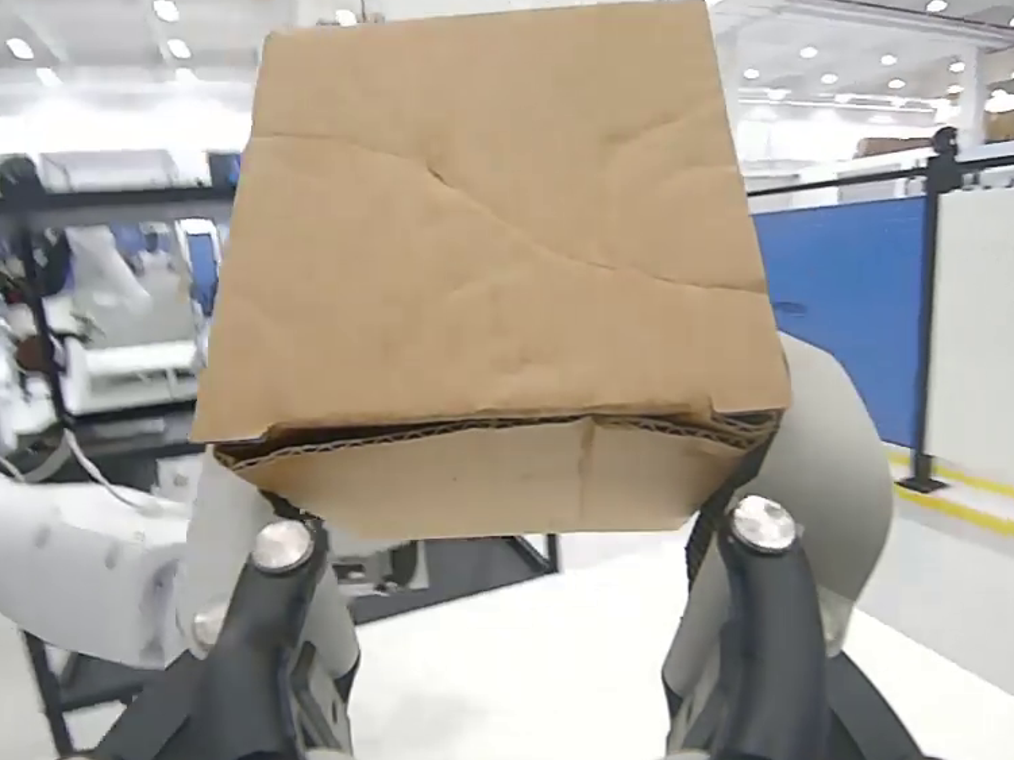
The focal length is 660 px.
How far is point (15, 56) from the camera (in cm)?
558.2
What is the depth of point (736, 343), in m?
0.09
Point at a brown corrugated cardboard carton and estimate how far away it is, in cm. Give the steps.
Position in the image: (496, 304)
Opposite edges: (222, 289), (758, 260)
Apparent size = √((758 − 222)² + (289 − 260)²) = 537 px
Physical size ≈ 7.6 cm
Depth = focal length × physical size / apparent size = 660 × 7.6 / 537 = 9.3 cm
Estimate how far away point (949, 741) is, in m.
0.45
